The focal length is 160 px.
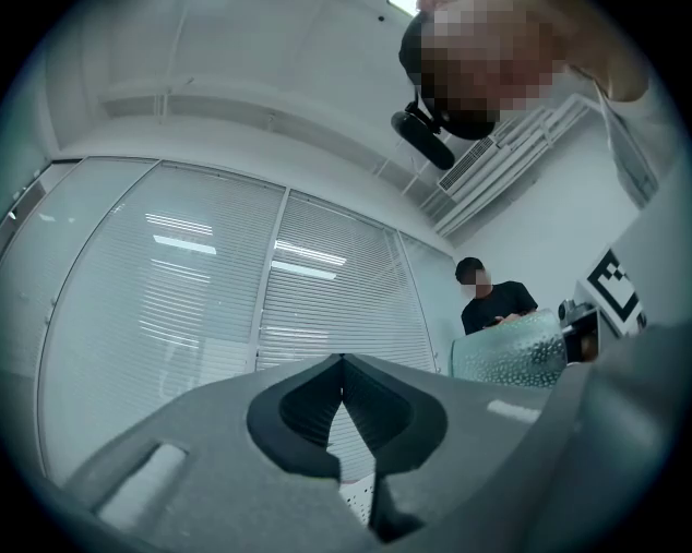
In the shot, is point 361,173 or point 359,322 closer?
point 359,322

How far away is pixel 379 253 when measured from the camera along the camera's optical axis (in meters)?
1.286

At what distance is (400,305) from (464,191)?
1.830m

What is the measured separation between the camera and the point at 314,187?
133.4cm

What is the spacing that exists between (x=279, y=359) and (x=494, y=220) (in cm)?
294.8

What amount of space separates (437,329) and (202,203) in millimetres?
1835

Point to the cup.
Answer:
(512, 351)

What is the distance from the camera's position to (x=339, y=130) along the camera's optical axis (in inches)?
59.63

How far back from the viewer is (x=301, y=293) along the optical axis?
31.69 inches

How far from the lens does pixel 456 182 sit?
161.8cm

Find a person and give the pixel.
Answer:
(496, 303)

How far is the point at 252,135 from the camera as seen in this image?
1.335 m

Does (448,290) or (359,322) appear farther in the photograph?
(448,290)

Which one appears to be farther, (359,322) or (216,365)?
(359,322)

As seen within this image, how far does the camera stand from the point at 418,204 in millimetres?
2475

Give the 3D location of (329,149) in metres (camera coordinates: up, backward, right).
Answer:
(1.715, -1.899, -0.229)

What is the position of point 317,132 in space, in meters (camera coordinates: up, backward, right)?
(1.837, -1.684, -0.369)

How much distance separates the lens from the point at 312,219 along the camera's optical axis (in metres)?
1.118

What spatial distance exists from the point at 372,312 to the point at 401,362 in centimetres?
34.1
